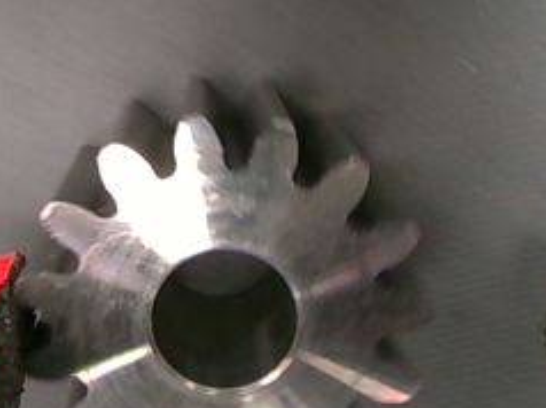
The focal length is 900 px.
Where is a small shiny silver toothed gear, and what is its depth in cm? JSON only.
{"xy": [230, 310], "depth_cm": 10.1}
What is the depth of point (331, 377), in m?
0.103
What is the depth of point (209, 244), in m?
0.099
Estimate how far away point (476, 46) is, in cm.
10.6
